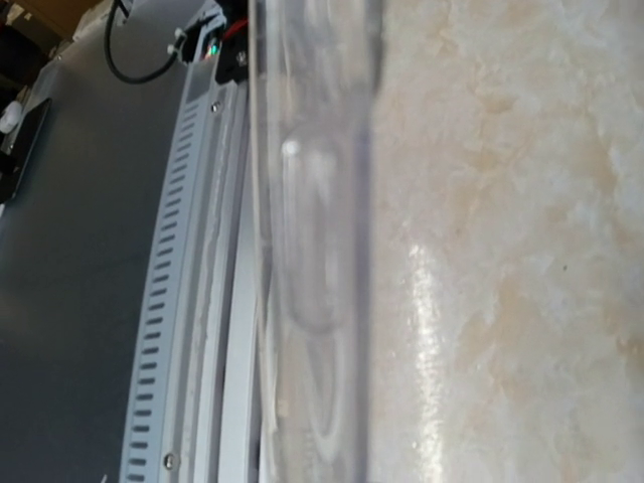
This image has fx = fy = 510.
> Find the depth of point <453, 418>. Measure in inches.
Roughly 8.7in.
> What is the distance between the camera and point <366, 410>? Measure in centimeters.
Roughly 24.7cm.
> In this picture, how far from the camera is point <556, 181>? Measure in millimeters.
Roughly 238mm.
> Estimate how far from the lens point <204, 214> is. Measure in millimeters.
Roughly 376mm.
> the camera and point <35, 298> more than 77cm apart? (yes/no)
No.
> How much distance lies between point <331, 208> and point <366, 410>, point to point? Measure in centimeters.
Roughly 12.3cm.
